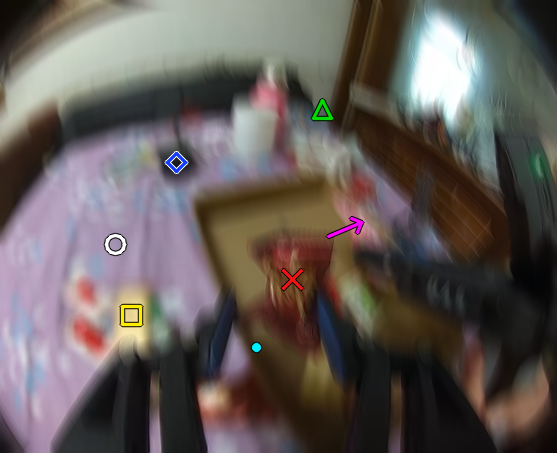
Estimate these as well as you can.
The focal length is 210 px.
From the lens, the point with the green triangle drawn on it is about 61.7in away.
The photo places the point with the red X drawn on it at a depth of 4.5in.
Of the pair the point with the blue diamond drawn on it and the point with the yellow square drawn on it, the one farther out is the point with the blue diamond drawn on it.
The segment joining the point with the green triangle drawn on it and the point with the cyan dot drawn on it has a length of 74.9in.
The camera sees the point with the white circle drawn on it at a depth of 8.6in.
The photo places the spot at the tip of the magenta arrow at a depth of 6.7in.
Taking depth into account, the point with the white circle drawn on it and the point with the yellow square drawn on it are 4.4in apart.
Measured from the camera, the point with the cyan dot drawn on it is 6.7in away.
